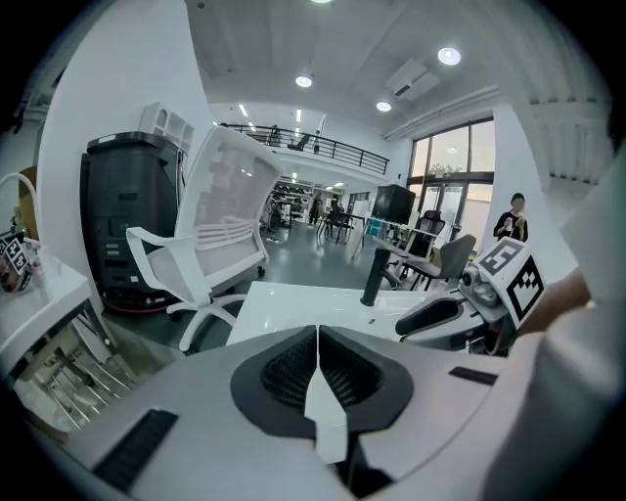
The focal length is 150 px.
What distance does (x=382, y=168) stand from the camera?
5329mm

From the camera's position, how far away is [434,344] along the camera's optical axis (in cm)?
12.9

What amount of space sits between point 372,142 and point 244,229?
22.067 feet

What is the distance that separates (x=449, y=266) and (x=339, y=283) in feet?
3.575

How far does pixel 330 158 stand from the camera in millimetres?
5002

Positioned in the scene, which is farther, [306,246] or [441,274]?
[306,246]

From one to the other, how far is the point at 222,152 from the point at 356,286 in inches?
65.18

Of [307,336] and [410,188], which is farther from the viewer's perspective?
[410,188]

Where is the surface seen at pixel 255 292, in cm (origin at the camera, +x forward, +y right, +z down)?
(38.9, -16.6, 10.9)

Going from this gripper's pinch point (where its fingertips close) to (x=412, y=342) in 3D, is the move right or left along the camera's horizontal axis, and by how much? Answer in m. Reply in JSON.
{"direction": "right", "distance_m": 0.110}

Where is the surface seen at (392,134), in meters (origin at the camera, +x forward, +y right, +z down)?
(4.483, 3.018, -4.643)

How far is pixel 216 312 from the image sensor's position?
26.94 inches

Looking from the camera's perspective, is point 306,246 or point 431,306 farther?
point 306,246

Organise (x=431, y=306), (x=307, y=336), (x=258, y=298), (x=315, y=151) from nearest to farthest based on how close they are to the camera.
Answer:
(x=307, y=336) < (x=431, y=306) < (x=258, y=298) < (x=315, y=151)

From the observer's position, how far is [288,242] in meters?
2.769

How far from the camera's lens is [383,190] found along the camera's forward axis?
1874 mm

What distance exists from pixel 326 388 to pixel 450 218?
16.617 feet

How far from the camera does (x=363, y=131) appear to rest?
15.756 ft

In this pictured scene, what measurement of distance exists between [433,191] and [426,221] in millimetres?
2951

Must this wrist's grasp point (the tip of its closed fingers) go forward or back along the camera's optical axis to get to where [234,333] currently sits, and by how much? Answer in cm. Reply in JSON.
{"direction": "forward", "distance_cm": 14.1}

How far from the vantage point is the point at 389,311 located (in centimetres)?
41.2

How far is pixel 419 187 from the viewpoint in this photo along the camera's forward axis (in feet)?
14.451

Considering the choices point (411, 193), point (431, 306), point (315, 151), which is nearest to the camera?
point (431, 306)

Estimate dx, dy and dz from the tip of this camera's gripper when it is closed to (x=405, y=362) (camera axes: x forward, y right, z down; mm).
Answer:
(-58, 33, -4)

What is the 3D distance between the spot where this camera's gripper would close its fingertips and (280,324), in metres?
0.239

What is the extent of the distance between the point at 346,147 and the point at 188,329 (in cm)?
658.9

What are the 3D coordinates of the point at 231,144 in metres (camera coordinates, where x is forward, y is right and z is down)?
(0.317, -0.228, -0.296)
